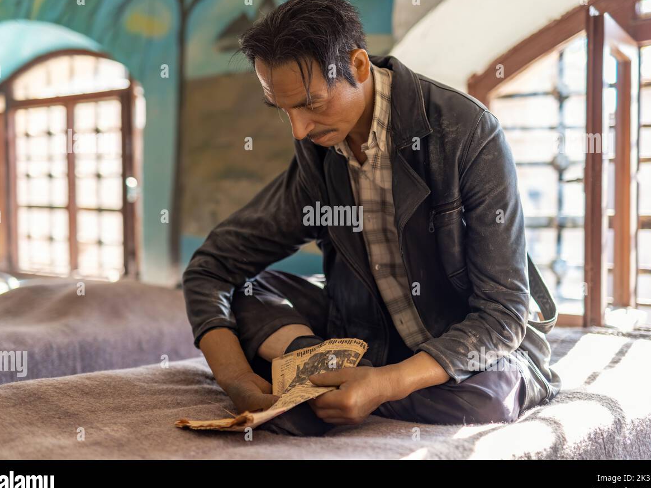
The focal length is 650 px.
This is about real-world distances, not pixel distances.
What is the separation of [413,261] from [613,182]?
1.46 metres

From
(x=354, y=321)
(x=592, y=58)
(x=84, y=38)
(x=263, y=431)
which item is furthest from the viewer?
(x=84, y=38)

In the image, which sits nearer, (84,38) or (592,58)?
(592,58)

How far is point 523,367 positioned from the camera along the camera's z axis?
1316 mm

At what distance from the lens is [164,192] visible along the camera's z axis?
12.3ft

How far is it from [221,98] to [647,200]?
7.05ft

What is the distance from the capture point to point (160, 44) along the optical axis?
3.77 meters

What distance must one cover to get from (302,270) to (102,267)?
6.46 ft

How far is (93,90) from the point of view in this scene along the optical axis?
4510mm

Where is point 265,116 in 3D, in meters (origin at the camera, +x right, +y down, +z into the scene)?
(-0.30, -0.64, 3.23)

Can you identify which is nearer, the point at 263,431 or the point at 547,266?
the point at 263,431

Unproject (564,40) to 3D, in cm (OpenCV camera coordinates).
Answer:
(97, -83, 261)

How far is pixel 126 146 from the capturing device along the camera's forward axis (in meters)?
4.08

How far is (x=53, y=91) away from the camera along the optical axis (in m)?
4.69

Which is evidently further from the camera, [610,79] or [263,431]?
[610,79]

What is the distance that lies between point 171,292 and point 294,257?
0.76m

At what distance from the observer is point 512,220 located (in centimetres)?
126

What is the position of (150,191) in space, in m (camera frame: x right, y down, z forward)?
(-1.04, -0.31, 3.85)

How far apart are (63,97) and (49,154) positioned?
489 mm

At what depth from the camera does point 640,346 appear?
1814mm

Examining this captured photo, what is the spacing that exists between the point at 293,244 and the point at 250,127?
184cm

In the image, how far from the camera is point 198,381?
156 cm

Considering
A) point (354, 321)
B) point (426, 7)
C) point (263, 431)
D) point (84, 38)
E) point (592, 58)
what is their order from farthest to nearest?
1. point (84, 38)
2. point (426, 7)
3. point (592, 58)
4. point (354, 321)
5. point (263, 431)
